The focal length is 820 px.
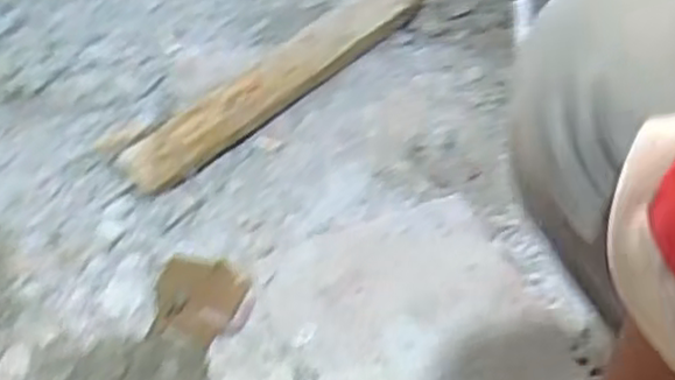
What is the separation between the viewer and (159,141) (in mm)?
918

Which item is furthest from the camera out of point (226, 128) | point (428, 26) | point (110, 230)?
point (428, 26)

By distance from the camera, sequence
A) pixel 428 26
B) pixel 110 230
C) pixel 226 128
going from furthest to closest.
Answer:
pixel 428 26 > pixel 226 128 > pixel 110 230

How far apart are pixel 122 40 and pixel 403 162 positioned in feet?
1.435

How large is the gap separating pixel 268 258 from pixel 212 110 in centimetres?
20.7

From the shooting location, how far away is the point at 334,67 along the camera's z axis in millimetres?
1010

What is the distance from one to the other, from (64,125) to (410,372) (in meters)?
0.514

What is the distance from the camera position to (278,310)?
30.93 inches

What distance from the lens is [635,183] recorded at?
0.807 feet

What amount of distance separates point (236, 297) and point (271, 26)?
1.483 feet

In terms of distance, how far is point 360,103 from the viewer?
3.250 ft

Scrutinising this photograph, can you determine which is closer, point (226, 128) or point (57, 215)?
point (57, 215)

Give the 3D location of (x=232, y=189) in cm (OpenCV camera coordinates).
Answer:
(-11.9, -0.1, 91.4)

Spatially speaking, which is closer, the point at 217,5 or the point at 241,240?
the point at 241,240

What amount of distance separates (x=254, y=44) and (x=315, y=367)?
50.7cm

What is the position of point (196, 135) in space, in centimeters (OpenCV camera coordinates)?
(-16.3, -6.3, 93.2)

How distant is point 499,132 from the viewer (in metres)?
0.960

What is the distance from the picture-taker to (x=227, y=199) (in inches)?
35.32

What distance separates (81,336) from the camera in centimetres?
74.9

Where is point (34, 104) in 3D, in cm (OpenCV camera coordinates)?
(-37.0, -10.4, 97.8)

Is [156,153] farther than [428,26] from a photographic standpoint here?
No

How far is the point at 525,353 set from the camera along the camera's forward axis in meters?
0.747

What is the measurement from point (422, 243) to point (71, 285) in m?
0.354
